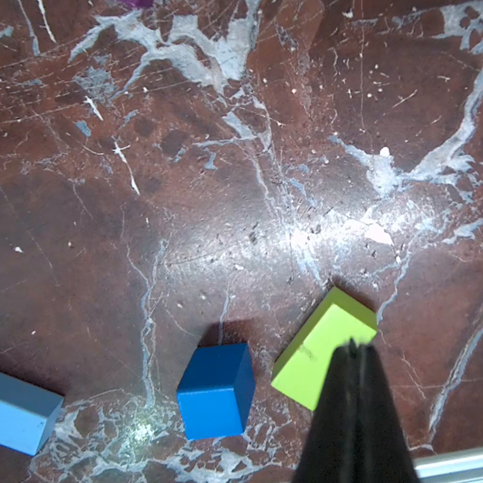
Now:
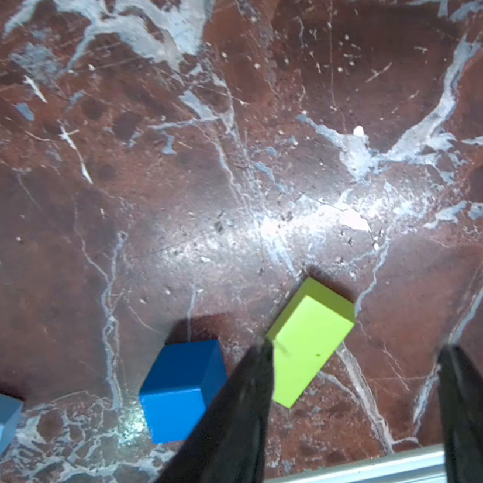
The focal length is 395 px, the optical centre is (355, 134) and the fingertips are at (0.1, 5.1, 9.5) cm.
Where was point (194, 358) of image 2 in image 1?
[225, 361]
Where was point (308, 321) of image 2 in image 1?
[333, 328]
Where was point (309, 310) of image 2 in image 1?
[334, 317]
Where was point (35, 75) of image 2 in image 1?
[95, 95]
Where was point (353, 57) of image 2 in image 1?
[382, 84]
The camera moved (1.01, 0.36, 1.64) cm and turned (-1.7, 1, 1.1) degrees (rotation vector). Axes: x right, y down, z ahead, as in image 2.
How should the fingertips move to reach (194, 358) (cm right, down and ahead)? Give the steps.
Match in image 1: (225, 361)
Lens distortion: small
With the camera's turn undone = (225, 361) rotated by (1.7, -1, -1.1) degrees = (224, 349)
Shift in x = 224 - 194 = 30 px
Pixels from centre = 224 - 355 = -131 px
Depth = (focal length · move right - pixels from centre · move ahead) / shift = (395 · 1.01 - (-131) · 1.64) / 30 = (398.95 - (-214.84)) / 30 = 613.79 / 30 = 20.5 cm
Right of the camera ≈ -8.4 cm
Down from the camera ≈ 10.9 cm
From the fingertips = (right, down, depth) - fingertips = (-8.4, 10.9, 20.5) - (0.1, 5.1, 9.5) = (-8.5, 5.8, 11.0) cm
Is that point where the fingertips would close? no
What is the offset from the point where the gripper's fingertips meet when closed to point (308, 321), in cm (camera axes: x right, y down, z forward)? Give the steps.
Match in image 1: (333, 328)
Lens distortion: small
With the camera's turn undone = (333, 328) rotated by (1.7, -1, -1.1) degrees = (330, 314)
Shift in x = 330 - 308 = 22 px
Pixels from centre = 330 - 355 = -25 px
Depth = (focal length · move right - pixels from centre · move ahead) / shift = (395 · 1.01 - (-25) · 1.64) / 22 = (398.95 - (-41)) / 22 = 439.95 / 22 = 20.0 cm
Right of the camera ≈ -2.4 cm
Down from the camera ≈ 8.8 cm
From the fingertips = (right, down, depth) - fingertips = (-2.4, 8.8, 20.0) - (0.1, 5.1, 9.5) = (-2.5, 3.7, 10.5) cm
Is that point where the fingertips would close? no
